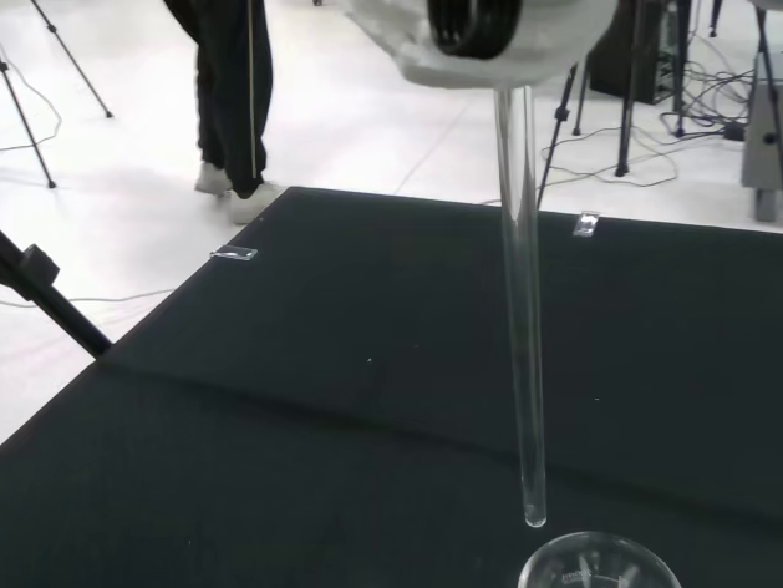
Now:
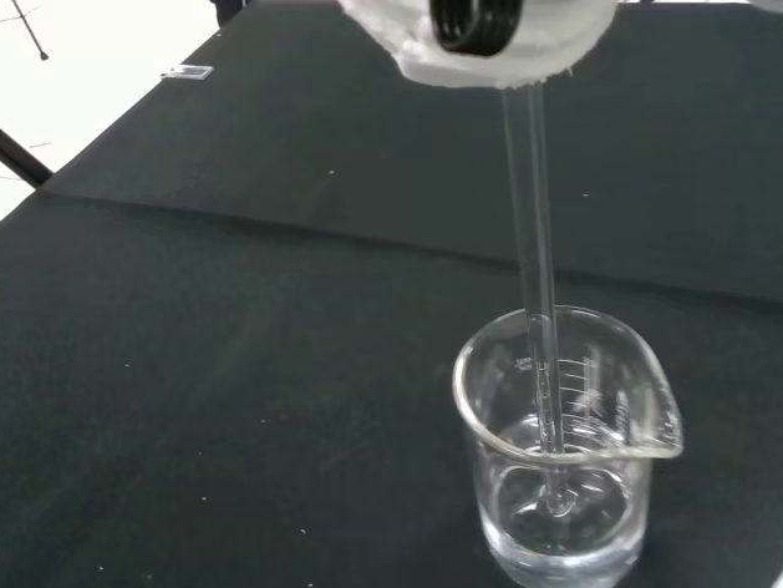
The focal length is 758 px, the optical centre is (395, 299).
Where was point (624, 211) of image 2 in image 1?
[633, 419]
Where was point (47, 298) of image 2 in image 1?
[111, 472]
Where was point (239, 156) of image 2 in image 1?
[284, 339]
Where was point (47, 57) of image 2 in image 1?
[54, 187]
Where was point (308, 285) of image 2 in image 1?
[353, 473]
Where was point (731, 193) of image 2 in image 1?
[725, 409]
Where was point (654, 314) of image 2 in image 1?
[666, 522]
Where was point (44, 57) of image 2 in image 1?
[50, 187]
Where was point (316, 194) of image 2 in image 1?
[357, 382]
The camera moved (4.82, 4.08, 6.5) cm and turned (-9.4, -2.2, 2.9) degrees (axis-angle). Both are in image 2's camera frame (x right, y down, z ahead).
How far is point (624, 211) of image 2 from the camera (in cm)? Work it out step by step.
Same point in image 1: (633, 419)
Lens distortion: small
Without the rotation = (633, 419) rotated by (9.4, 2.2, -2.9) degrees = (665, 282)
Shift in y = 282 − 211 = 71 px
Pixels from centre = 282 − 299 = -17 px
Depth = (focal length × move down − pixels from centre × move ahead) / shift = (758 × 4.08 − (-17) × 6.5) / 71 = (3092.64 − (-110.5)) / 71 = 3203.14 / 71 = 45.1 cm
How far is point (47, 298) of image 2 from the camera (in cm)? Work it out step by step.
Same point in image 1: (111, 472)
Lens distortion: small
Without the rotation = (111, 472) rotated by (9.4, 2.2, -2.9) degrees = (156, 356)
Shift in x = 156 − 47 = 109 px
Pixels from centre = 156 − 395 = -239 px
Depth = (focal length × move right − pixels from centre × move ahead) / shift = (758 × 4.82 − (-239) × 6.5) / 109 = (3653.56 − (-1553.5)) / 109 = 5207.06 / 109 = 47.8 cm
